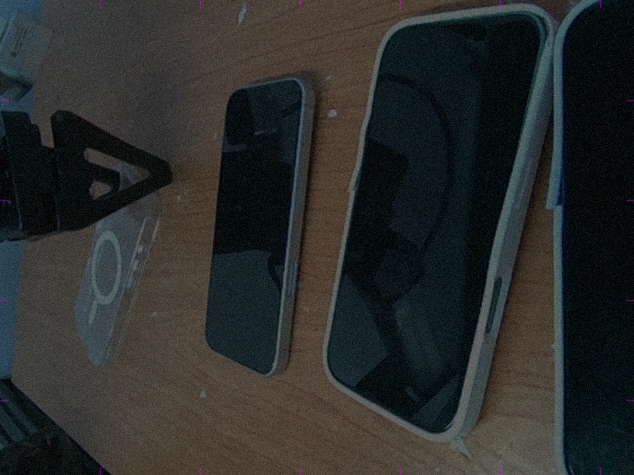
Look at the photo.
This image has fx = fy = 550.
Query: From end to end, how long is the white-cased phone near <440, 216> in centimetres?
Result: 15.2
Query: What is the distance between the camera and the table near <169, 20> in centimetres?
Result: 38.3
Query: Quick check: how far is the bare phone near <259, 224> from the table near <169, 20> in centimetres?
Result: 19.8
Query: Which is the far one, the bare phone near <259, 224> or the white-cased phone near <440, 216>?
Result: bare phone
